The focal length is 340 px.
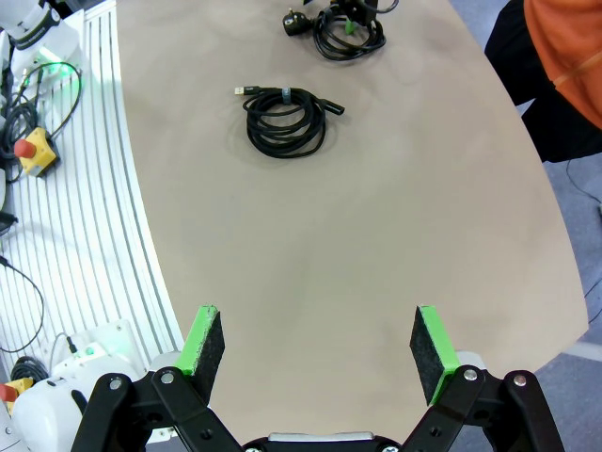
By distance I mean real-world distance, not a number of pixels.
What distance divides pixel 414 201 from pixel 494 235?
0.131 m

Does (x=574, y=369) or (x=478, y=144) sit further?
(x=574, y=369)

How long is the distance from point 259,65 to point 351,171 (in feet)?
0.704

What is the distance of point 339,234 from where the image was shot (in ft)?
1.428

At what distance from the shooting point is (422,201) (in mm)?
442

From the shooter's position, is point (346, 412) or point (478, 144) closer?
point (346, 412)

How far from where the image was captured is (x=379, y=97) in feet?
1.520

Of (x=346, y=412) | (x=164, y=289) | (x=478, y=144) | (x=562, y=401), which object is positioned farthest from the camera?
(x=562, y=401)

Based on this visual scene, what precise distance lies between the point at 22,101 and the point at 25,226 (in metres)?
0.330

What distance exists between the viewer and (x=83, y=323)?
0.560m

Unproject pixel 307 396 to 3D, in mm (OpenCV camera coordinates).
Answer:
(8, 208, 406)

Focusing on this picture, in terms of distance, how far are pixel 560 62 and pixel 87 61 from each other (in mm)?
1004

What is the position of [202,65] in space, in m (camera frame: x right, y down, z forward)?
(-0.151, -0.258, 0.472)

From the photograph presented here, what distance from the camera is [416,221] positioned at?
1.437ft

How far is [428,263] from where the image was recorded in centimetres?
43.0

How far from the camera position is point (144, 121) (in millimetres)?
459

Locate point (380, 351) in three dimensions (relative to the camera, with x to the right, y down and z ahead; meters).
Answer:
(0.101, 0.151, 0.415)

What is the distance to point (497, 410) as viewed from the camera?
89mm

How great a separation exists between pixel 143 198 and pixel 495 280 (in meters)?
0.504

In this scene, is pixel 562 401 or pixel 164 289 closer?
pixel 164 289

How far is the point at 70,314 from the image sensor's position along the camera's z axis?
22.14 inches

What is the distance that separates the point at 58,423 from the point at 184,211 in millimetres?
335

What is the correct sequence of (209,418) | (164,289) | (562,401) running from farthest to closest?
(562,401) > (164,289) > (209,418)
